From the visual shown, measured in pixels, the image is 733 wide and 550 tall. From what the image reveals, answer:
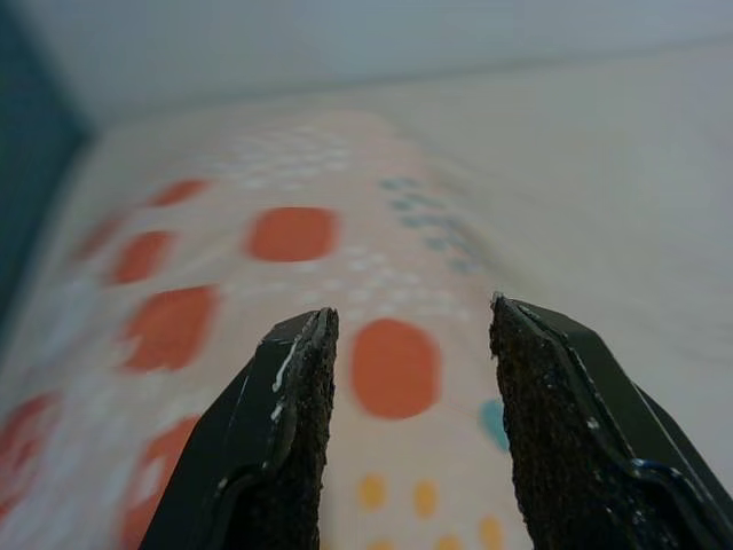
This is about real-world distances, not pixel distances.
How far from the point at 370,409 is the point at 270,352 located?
16.6 cm

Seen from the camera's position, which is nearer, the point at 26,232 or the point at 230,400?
the point at 230,400

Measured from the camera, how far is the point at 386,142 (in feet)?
1.480

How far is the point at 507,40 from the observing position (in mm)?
849

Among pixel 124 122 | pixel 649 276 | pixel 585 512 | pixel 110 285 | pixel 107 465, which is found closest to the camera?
pixel 585 512

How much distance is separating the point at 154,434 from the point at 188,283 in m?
0.094

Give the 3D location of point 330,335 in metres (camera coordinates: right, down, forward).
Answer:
(-0.009, 0.013, 0.104)

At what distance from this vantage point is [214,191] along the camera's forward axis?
35.2 centimetres

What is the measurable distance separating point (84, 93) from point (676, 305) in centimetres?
94.5

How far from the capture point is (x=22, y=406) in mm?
257

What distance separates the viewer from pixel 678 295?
468mm

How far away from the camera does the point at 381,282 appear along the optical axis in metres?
0.290

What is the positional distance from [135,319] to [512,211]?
439 millimetres

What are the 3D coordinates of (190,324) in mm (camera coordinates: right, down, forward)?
(-101, 28, 264)

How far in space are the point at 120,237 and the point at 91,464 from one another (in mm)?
165

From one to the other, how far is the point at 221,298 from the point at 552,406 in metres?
0.231

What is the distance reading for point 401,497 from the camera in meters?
0.217

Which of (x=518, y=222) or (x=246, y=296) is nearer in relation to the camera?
(x=246, y=296)

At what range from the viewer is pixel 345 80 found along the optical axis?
0.851 metres

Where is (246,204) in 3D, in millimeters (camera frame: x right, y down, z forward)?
(-88, -51, 338)

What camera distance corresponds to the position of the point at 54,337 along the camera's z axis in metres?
0.287

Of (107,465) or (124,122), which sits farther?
(124,122)

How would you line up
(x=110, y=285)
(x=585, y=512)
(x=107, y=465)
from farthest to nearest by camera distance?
(x=110, y=285) > (x=107, y=465) > (x=585, y=512)
